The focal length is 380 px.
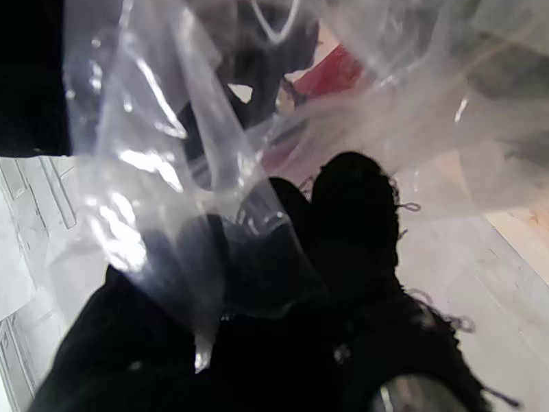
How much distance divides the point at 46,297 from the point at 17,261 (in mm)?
83

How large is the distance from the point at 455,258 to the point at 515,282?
7.3 centimetres

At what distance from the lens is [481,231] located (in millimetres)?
466

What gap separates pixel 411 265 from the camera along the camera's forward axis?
466 millimetres

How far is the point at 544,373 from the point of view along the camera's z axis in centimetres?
41.3

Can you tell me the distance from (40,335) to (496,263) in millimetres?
631

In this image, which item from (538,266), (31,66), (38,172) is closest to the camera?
(31,66)

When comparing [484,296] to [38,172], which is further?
[38,172]

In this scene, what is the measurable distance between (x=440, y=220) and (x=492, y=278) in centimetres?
9.2

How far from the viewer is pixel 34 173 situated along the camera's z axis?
61.5 centimetres

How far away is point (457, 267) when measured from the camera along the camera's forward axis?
0.458 metres

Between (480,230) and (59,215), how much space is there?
1.980 feet

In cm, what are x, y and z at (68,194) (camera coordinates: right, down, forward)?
(-32.3, -1.8, 58.9)

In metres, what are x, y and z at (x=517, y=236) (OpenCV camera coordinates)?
(0.275, 0.034, 0.421)

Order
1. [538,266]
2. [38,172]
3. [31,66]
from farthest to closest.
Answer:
1. [38,172]
2. [538,266]
3. [31,66]

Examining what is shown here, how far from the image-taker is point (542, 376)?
413 mm

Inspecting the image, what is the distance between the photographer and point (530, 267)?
1.466 ft

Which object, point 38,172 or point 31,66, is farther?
point 38,172

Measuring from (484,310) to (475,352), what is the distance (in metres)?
0.050

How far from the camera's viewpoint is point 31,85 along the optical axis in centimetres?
10.8

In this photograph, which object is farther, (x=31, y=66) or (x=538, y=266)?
(x=538, y=266)

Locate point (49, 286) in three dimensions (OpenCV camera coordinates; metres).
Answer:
(-0.337, 0.121, 0.554)

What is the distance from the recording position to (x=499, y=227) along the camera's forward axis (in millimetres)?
447
